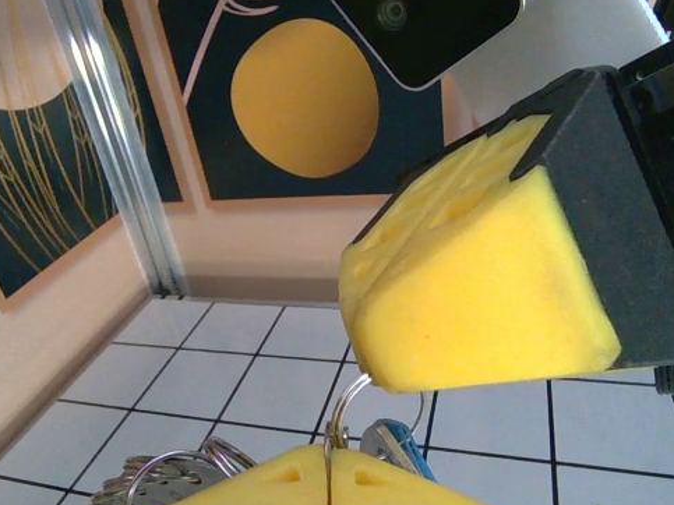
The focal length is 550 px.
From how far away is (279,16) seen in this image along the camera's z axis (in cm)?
59.8

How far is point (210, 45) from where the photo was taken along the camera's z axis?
63.3 cm

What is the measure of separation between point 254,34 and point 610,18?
1.747 feet

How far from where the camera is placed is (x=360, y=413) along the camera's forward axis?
0.508 meters

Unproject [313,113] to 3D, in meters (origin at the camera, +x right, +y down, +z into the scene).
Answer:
(-0.028, -0.159, 0.644)

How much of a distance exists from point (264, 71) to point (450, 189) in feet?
1.862

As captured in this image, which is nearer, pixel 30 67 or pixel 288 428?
pixel 288 428

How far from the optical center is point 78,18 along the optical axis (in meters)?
0.634

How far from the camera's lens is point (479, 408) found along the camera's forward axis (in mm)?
495

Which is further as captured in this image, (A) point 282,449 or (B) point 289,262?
(B) point 289,262

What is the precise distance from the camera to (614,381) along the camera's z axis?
0.501 m

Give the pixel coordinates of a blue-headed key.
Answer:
(402, 441)

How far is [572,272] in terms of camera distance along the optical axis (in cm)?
8.6

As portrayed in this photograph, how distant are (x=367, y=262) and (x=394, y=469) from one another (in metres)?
0.039

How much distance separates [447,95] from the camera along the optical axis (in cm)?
59.6

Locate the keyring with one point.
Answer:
(346,398)

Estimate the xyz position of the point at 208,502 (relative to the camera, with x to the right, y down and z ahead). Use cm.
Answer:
(-1.7, 3.3, 7.0)

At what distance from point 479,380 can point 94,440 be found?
53.2 cm

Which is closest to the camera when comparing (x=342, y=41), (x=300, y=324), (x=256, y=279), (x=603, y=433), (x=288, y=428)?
(x=603, y=433)
